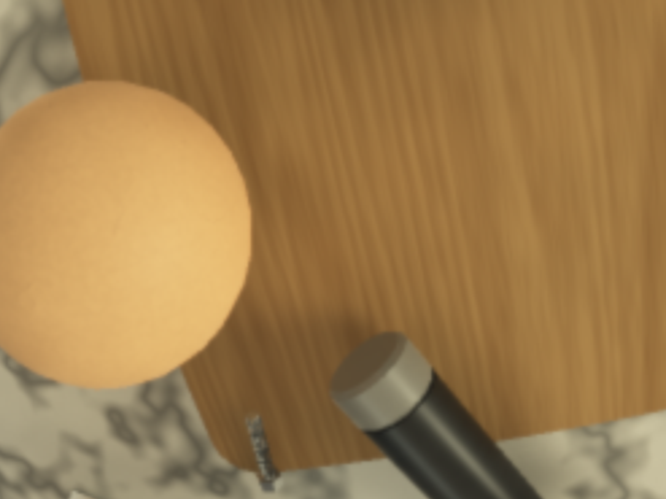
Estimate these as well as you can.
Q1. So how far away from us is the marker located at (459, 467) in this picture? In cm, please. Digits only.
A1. 10.5

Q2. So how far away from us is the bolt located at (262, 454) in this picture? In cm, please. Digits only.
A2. 12.4

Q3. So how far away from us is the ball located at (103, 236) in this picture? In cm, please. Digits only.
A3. 7.1

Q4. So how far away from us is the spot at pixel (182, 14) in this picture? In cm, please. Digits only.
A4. 9.9

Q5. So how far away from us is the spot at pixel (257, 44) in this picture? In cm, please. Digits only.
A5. 10.0

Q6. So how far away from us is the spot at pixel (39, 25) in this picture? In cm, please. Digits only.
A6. 10.3

